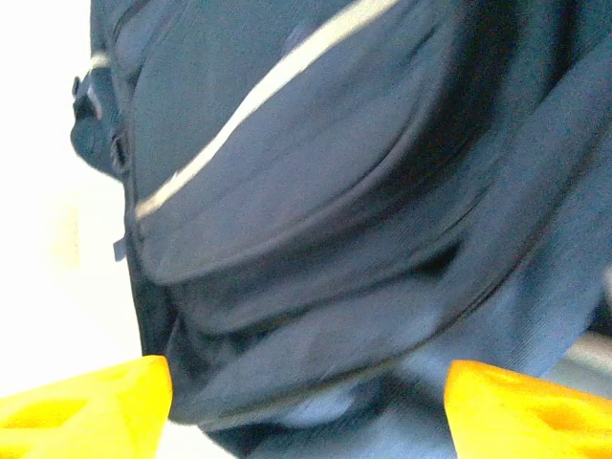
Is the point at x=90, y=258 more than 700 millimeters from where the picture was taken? no
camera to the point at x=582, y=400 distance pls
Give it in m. Somewhere near 0.069 meters.
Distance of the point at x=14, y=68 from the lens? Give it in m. About 0.482 meters from the camera.
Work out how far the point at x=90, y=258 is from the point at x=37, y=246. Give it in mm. Estimated: 109 millimeters.
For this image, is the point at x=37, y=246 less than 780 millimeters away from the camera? yes
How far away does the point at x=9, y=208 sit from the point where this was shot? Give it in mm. Somewhere near 494 millimeters.
